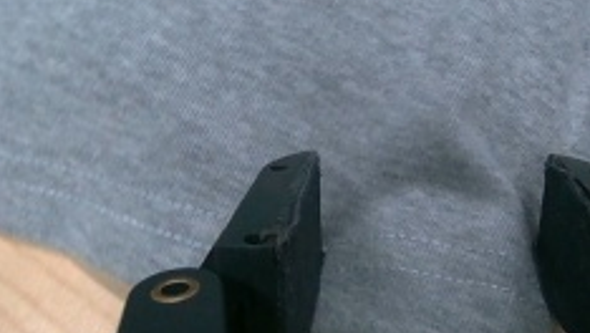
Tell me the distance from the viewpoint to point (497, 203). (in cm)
about 9.3 cm

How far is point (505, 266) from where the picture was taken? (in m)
about 0.088 m

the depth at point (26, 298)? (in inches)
about 4.8 in

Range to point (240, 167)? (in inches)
about 4.2 in

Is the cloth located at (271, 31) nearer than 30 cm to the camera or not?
yes

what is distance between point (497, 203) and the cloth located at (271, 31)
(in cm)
about 6.2 cm

